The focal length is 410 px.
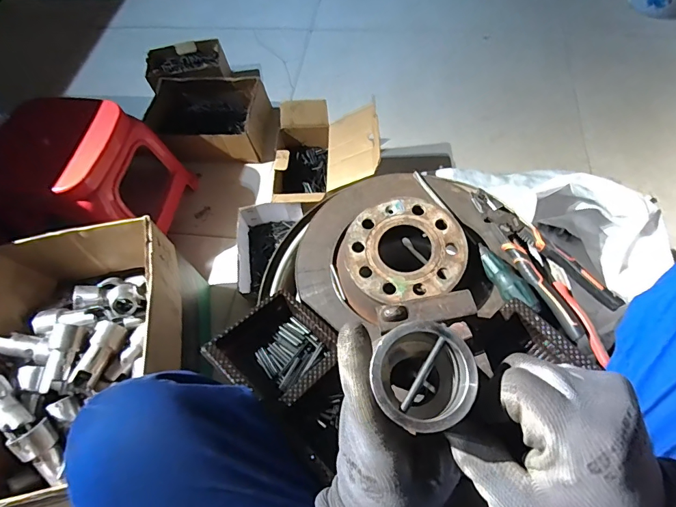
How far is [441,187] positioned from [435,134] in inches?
22.17

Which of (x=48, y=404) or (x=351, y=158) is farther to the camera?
(x=351, y=158)

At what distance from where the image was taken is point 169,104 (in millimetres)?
1077

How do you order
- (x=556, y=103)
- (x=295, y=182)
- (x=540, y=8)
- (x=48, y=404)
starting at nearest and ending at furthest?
1. (x=48, y=404)
2. (x=295, y=182)
3. (x=556, y=103)
4. (x=540, y=8)

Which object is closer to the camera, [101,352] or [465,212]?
[465,212]

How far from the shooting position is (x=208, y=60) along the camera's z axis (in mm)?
1088

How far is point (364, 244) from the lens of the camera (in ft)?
1.61

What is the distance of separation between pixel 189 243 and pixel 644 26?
1443 millimetres

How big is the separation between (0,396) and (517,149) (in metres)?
1.11

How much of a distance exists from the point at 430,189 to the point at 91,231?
1.754 feet

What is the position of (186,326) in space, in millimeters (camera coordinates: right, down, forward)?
(-255, 123, 710)

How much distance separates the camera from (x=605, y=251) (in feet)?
2.41

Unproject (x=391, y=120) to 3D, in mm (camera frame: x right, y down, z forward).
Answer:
(145, -356, 1089)

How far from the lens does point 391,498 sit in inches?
8.89

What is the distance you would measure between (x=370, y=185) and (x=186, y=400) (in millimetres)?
353

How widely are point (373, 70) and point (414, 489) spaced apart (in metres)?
1.11

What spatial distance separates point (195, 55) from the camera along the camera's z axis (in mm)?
1096

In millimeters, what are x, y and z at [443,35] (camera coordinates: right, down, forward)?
(323, -659, 1221)

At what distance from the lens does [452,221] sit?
496 millimetres

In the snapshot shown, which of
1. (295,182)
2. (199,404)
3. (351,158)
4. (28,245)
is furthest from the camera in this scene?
(295,182)

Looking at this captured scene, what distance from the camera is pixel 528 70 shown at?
1.14m

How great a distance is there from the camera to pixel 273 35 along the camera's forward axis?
1.27 m

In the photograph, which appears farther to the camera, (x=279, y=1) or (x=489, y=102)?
(x=279, y=1)
